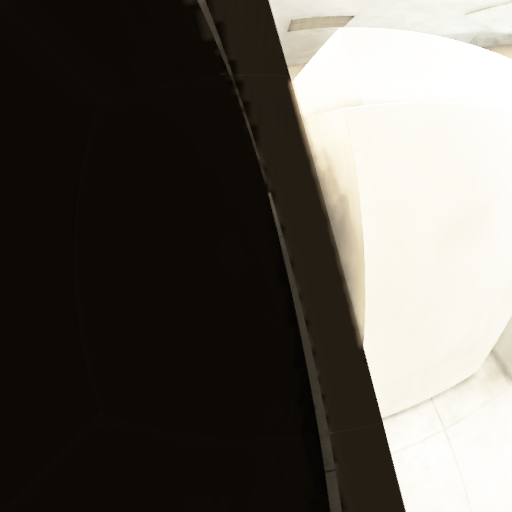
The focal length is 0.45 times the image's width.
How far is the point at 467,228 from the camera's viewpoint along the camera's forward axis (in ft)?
1.33

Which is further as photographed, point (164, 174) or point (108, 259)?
point (164, 174)

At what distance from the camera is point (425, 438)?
783 mm

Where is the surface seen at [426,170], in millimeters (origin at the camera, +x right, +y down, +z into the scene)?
(334, -167, 346)

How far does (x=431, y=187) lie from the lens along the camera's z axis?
0.36 m

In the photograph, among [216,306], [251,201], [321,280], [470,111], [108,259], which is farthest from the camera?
[251,201]

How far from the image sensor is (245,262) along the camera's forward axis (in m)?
0.30

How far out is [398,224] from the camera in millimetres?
405

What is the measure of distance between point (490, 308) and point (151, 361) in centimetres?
112.6

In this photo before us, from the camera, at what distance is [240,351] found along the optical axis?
0.18 metres

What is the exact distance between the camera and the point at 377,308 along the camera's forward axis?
1.704 ft

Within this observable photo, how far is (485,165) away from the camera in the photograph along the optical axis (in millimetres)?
323

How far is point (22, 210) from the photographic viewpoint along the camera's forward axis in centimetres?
3.5

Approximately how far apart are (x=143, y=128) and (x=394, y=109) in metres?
0.40

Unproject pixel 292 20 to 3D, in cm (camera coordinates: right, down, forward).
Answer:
(45.9, -296.2, 180.6)

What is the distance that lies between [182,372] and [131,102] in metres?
0.14

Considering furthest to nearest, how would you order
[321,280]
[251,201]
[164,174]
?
[251,201] → [164,174] → [321,280]

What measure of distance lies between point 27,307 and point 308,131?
0.68 m

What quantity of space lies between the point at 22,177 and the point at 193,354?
101mm

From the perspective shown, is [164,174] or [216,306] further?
[216,306]

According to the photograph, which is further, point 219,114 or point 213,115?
point 219,114

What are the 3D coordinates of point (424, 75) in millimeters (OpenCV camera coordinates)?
(375, -402, 304)

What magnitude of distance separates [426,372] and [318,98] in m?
1.18
